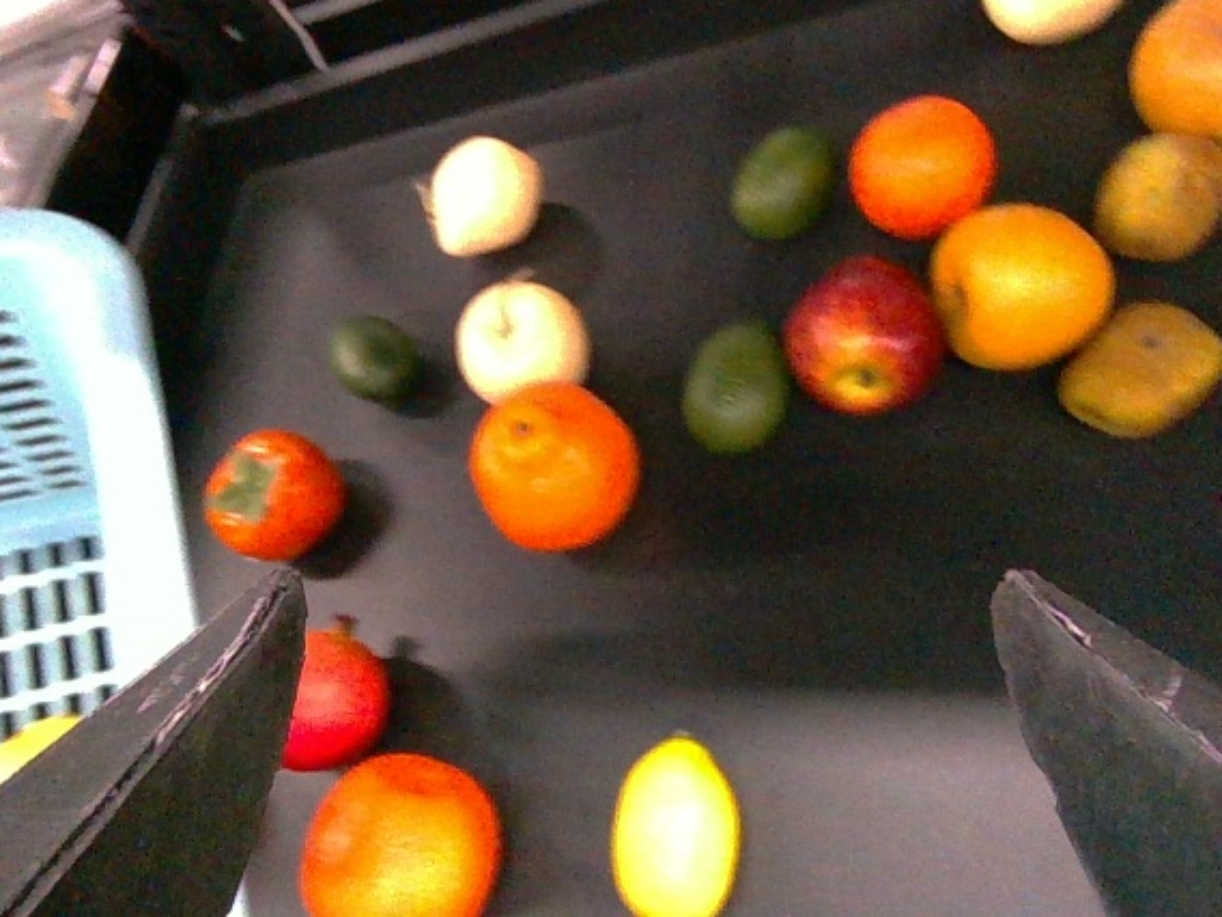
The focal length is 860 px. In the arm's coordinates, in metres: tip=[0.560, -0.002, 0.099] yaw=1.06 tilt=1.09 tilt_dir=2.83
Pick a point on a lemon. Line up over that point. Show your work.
Lemon: pixel (678, 821)
Spot straight below the gripper: (853, 832)
Error right in the image ≈ -0.072 m
Error up in the image ≈ 0.004 m
Image right, in the arm's axes = (cos(yaw), sin(yaw)) = (cos(1.06), sin(1.06)) = (0.489, 0.872)
Image up, in the arm's axes = (-sin(yaw), cos(yaw)) = (-0.872, 0.489)
Move = error right × image right + error up × image up = -0.072 × (0.489, 0.872) + 0.004 × (-0.872, 0.489) = (-0.039, -0.061) m
Goal = tip + move = (0.560, -0.002) + (-0.039, -0.061) = (0.521, -0.063) m
Distance to move = √((-0.039)² + (-0.061)²) = 0.072 m
Lined up before the move (within 0.02 m)? 0.072 ≥ 0.02, so no
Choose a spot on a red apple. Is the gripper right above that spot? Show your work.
Red apple: pixel (863, 330)
Spot straight below the gripper: (853, 832)
Error right in the image ≈ 0.042 m
Error up in the image ≈ 0.230 m
Image right, in the arm's axes = (cos(yaw), sin(yaw)) = (cos(1.06), sin(1.06)) = (0.489, 0.872)
Image up, in the arm's axes = (-sin(yaw), cos(yaw)) = (-0.872, 0.489)
Move = error right × image right + error up × image up = 0.042 × (0.489, 0.872) + 0.230 × (-0.872, 0.489) = (-0.180, 0.149) m
Goal = tip + move = (0.560, -0.002) + (-0.180, 0.149) = (0.380, 0.147) m
Distance to move = √((-0.180)² + 0.149²) = 0.234 m
Lined up (within 0.02 m)? 0.234 ≥ 0.02, so no
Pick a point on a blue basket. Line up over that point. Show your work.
Blue basket: pixel (37, 593)
Spot straight below the gripper: (853, 832)
Error right in the image ≈ -0.355 m
Error up in the image ≈ 0.097 m
Image right, in the arm's axes = (cos(yaw), sin(yaw)) = (cos(1.06), sin(1.06)) = (0.489, 0.872)
Image up, in the arm's axes = (-sin(yaw), cos(yaw)) = (-0.872, 0.489)
Move = error right × image right + error up × image up = -0.355 × (0.489, 0.872) + 0.097 × (-0.872, 0.489) = (-0.258, -0.262) m
Goal = tip + move = (0.560, -0.002) + (-0.258, -0.262) = (0.302, -0.264) m
Distance to move = √((-0.258)² + (-0.262)²) = 0.368 m
Lined up before the move (within 0.02 m)? 0.368 ≥ 0.02, so no
